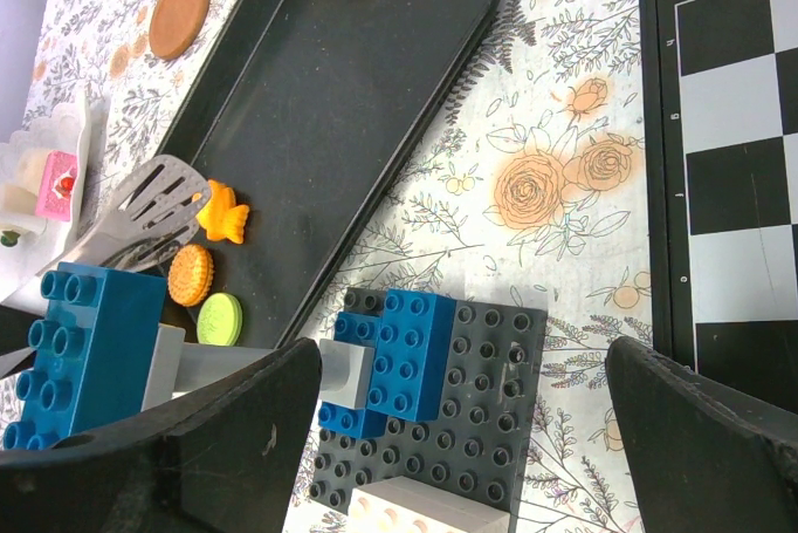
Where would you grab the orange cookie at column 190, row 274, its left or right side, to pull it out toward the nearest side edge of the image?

Left.

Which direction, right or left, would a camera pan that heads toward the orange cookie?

Left.

